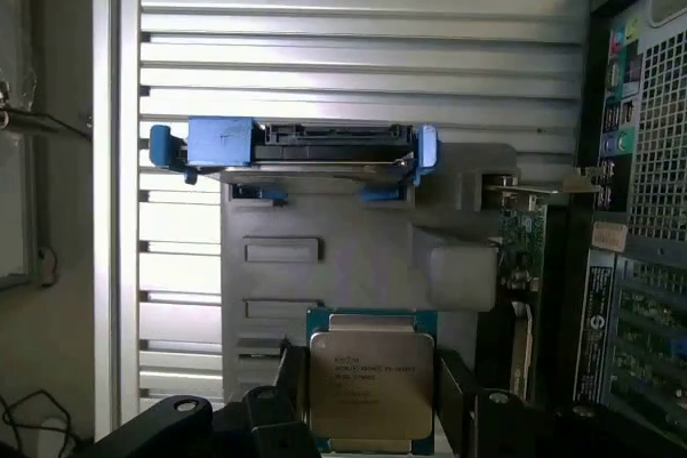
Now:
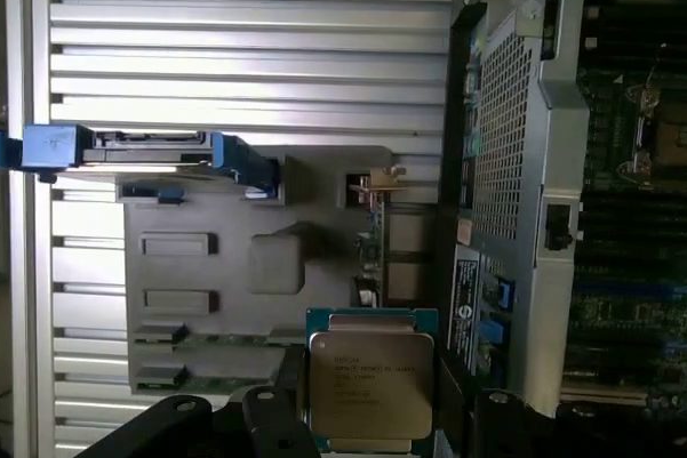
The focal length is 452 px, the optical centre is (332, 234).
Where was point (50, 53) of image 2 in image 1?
[140, 41]
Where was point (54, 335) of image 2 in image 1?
[139, 348]
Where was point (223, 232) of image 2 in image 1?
[331, 237]
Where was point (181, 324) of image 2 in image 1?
[282, 337]
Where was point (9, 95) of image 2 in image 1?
[94, 88]
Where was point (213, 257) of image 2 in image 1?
[320, 264]
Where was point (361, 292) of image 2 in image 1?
[513, 304]
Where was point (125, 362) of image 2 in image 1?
[218, 377]
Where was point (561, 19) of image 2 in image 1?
out of view
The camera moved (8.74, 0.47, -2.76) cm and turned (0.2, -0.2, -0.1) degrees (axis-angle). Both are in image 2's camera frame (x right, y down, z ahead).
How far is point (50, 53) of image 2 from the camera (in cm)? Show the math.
In image 1: (140, 41)
Lens distortion: small
With the camera's turn undone = (140, 41) rotated by (-0.2, 0.2, 0.1) degrees = (142, 43)
Disparity in x = 142 - 50 = 92 px
Pixels from centre = 142 - 332 = -190 px
Depth = (focal length * move right - pixels from centre * move ahead) / disparity = (452 * 8.74 - (-190) * (-2.76)) / 92 = (3950.48 - 524.4) / 92 = 3426.08 / 92 = 37.2 cm
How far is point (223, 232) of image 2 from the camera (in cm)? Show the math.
In image 1: (331, 237)
Lens distortion: small
With the camera's turn undone = (331, 237) rotated by (-0.2, 0.2, 0.1) degrees = (333, 239)
Disparity in x = 333 - 223 = 110 px
Pixels from centre = 333 - 332 = 1 px
Depth = (focal length * move right - pixels from centre * move ahead) / disparity = (452 * 8.74 - 1 * (-2.76)) / 110 = (3950.48 - (-2.76)) / 110 = 3953.24 / 110 = 35.9 cm
